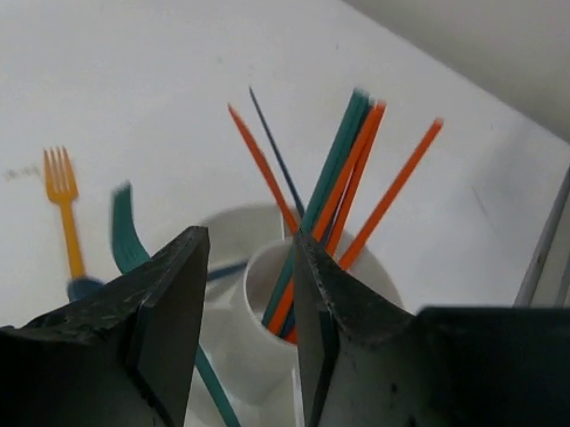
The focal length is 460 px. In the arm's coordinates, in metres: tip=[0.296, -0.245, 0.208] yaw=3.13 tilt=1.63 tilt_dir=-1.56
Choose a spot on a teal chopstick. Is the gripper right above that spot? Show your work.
Teal chopstick: at (287, 177)
Spot straight below the gripper: (180, 420)
Gap right in the image ≈ 0.071 m
Gap up in the image ≈ 0.221 m
Image right, in the arm's axes = (cos(yaw), sin(yaw)) = (cos(3.13), sin(3.13)) = (-1.000, 0.012)
Image up, in the arm's axes = (-sin(yaw), cos(yaw)) = (-0.012, -1.000)
Move = gap right · image right + gap up · image up = 0.071 · (-1.000, 0.012) + 0.221 · (-0.012, -1.000) = (-0.074, -0.220) m
New position = tip + move = (0.296, -0.245) + (-0.074, -0.220) = (0.222, -0.465) m
Distance to move = √((-0.074)² + (-0.220)²) = 0.232 m
Lined up (within 0.02 m)? 0.232 ≥ 0.02, so no
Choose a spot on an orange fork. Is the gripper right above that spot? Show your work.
Orange fork: at (61, 188)
Spot straight below the gripper: (180, 420)
Gap right in the image ≈ -0.119 m
Gap up in the image ≈ 0.162 m
Image right, in the arm's axes = (cos(yaw), sin(yaw)) = (cos(3.13), sin(3.13)) = (-1.000, 0.012)
Image up, in the arm's axes = (-sin(yaw), cos(yaw)) = (-0.012, -1.000)
Move = gap right · image right + gap up · image up = -0.119 · (-1.000, 0.012) + 0.162 · (-0.012, -1.000) = (0.117, -0.163) m
New position = tip + move = (0.296, -0.245) + (0.117, -0.163) = (0.413, -0.408) m
Distance to move = √(0.117² + (-0.163)²) = 0.201 m
Lined up (within 0.02 m)? 0.201 ≥ 0.02, so no
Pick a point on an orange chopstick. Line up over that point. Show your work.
Orange chopstick: at (373, 221)
Spot straight below the gripper: (180, 420)
Gap right in the image ≈ 0.077 m
Gap up in the image ≈ 0.064 m
Image right, in the arm's axes = (cos(yaw), sin(yaw)) = (cos(3.13), sin(3.13)) = (-1.000, 0.012)
Image up, in the arm's axes = (-sin(yaw), cos(yaw)) = (-0.012, -1.000)
Move = gap right · image right + gap up · image up = 0.077 · (-1.000, 0.012) + 0.064 · (-0.012, -1.000) = (-0.078, -0.063) m
New position = tip + move = (0.296, -0.245) + (-0.078, -0.063) = (0.218, -0.308) m
Distance to move = √((-0.078)² + (-0.063)²) = 0.100 m
Lined up before the move (within 0.02 m)? 0.100 ≥ 0.02, so no
